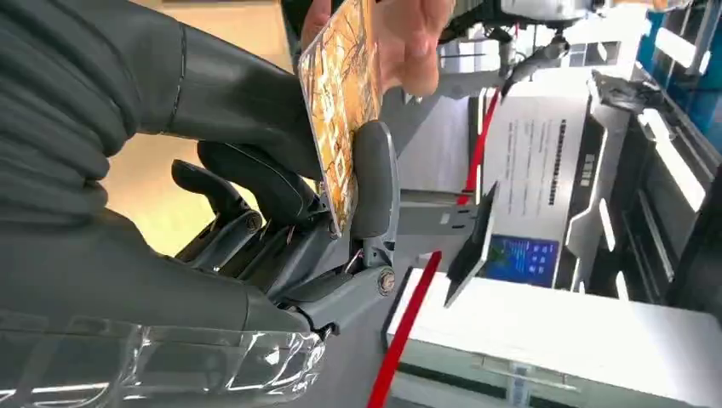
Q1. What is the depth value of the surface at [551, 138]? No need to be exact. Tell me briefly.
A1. That's 649cm.

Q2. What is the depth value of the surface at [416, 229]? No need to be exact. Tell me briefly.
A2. That's 149cm.

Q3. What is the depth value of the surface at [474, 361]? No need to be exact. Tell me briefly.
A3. That's 335cm.

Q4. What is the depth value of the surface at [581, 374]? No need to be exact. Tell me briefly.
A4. That's 290cm.

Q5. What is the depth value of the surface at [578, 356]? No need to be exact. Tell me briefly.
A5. That's 302cm.

